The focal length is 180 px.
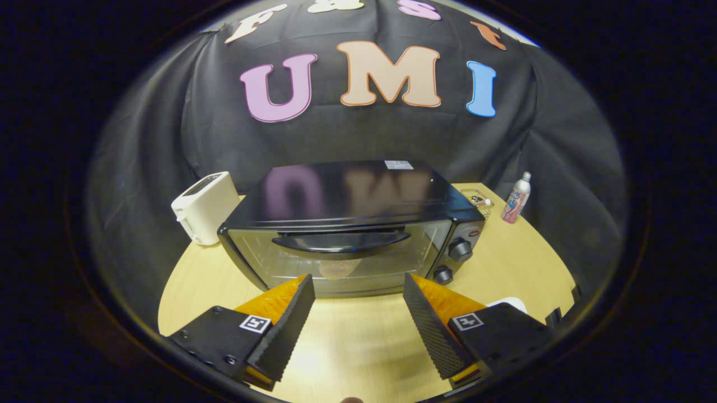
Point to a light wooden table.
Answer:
[358, 341]

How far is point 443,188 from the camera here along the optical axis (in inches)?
9.61

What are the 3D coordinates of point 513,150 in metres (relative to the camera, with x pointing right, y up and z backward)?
(0.745, 0.332, -0.631)

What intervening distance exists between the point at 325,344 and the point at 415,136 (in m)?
0.721

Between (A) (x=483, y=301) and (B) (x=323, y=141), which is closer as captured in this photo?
(A) (x=483, y=301)

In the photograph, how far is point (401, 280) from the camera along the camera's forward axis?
0.257m

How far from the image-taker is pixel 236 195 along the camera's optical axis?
491mm

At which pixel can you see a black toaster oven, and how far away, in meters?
(350, 224), 0.178 meters

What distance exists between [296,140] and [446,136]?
56.3 cm

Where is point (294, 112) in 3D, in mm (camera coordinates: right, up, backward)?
(-234, 380, -521)

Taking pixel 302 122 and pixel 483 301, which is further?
pixel 302 122

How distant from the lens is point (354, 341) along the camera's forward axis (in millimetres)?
207

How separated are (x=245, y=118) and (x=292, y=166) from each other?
0.450 metres

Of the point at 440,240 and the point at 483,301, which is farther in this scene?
the point at 483,301

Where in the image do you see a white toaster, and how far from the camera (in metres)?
(204,207), 0.328 metres

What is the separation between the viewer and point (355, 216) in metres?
0.189

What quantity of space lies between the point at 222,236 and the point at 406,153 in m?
0.642

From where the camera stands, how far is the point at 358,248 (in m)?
0.165

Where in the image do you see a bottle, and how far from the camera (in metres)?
[516,198], 0.403 metres

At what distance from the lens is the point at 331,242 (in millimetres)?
168

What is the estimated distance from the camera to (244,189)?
0.677 m
